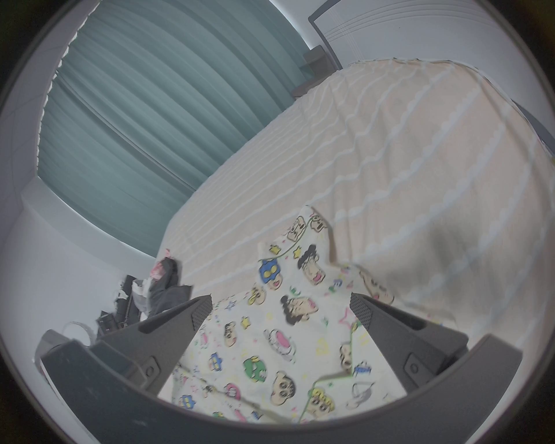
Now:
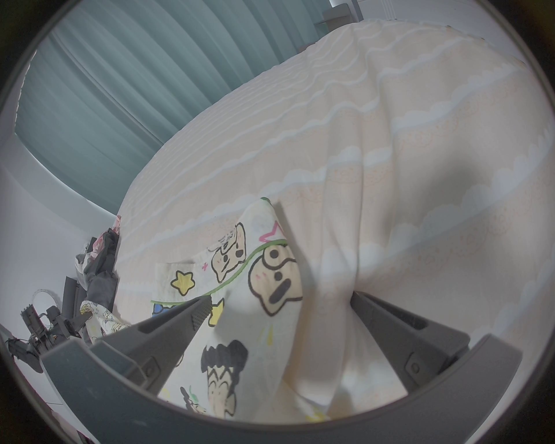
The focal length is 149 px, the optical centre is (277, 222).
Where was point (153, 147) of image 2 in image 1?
[186, 193]
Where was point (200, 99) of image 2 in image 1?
[221, 148]
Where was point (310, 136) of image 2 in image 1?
[319, 177]
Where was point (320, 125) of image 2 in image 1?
[323, 170]
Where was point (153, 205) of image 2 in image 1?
[219, 230]
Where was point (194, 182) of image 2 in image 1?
[257, 209]
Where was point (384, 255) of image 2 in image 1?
[352, 213]
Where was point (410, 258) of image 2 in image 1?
[361, 212]
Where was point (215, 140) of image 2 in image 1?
[260, 183]
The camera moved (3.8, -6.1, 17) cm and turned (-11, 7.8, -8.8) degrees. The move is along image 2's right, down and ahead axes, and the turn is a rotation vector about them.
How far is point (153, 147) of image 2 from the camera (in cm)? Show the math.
In image 1: (186, 193)
Lens distortion: too large to triangulate
Depth ≈ 105.6 cm
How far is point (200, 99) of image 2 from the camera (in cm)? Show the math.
In image 1: (221, 148)
Lens distortion: too large to triangulate
Depth ≈ 85.8 cm
